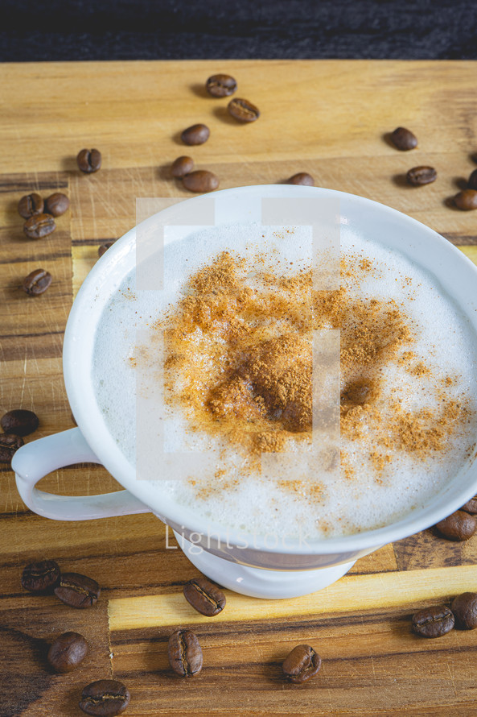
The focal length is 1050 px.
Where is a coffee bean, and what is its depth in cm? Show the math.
Position in the image: (184, 653)
Opposite edges: (179, 630), (189, 676)
Apparent size = √((189 - 179)² + (676 - 630)²) = 47 px
Real size ≈ 1.1 cm
Distance from the camera = focal length · real size / apparent size = 1050 · 1.1 / 47 = 24.6 cm
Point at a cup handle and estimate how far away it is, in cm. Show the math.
Position in the image: (58, 458)
Opposite edges: (16, 452), (150, 511)
Apparent size = √((150 - 16)² + (511 - 452)²) = 146 px
Real size ≈ 3.1 cm
Distance from the camera = focal length · real size / apparent size = 1050 · 3.1 / 146 = 22.3 cm
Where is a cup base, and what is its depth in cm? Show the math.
Position in the image: (261, 576)
Opposite edges: (186, 557), (342, 576)
Apparent size = √((342 - 186)² + (576 - 557)²) = 157 px
Real size ≈ 3.8 cm
Distance from the camera = focal length · real size / apparent size = 1050 · 3.8 / 157 = 25.4 cm
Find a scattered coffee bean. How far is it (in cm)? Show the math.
Position in the image: (104, 698)
Opposite edges: (80, 702), (130, 695)
Apparent size = √((130 - 80)² + (702 - 695)²) = 50 px
Real size ≈ 1.2 cm
Distance from the camera = focal length · real size / apparent size = 1050 · 1.2 / 50 = 25.2 cm
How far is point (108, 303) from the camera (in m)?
0.232
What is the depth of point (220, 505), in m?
0.209
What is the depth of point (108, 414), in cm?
21.8
